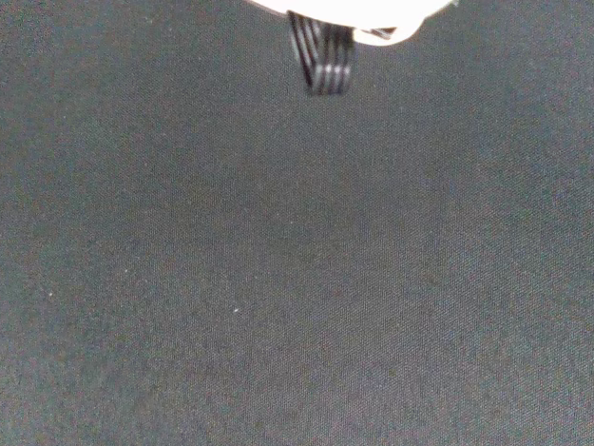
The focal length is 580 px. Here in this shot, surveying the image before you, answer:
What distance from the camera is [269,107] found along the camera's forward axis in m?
0.216

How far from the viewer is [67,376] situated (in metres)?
0.217

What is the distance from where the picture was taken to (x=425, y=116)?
21.1 centimetres

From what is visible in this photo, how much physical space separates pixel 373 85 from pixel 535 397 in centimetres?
12.4

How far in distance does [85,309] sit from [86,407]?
1.41 inches

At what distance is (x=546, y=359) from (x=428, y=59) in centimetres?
11.5

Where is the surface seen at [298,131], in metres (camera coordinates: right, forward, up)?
(0.001, 0.215, 0.034)

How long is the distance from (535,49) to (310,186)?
9.4 cm

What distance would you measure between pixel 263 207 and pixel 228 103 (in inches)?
1.63

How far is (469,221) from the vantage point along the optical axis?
0.681ft

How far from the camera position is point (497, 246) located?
0.677ft

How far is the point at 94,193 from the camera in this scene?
0.220m

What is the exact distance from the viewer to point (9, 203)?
22.2cm

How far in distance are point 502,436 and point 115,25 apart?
206mm

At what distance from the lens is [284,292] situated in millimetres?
212

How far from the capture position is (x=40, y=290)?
0.720ft

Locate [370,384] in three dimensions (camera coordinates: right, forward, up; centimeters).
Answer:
(2.6, 20.7, -5.8)

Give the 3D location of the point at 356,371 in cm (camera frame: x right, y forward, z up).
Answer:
(2.1, 20.8, -5.3)
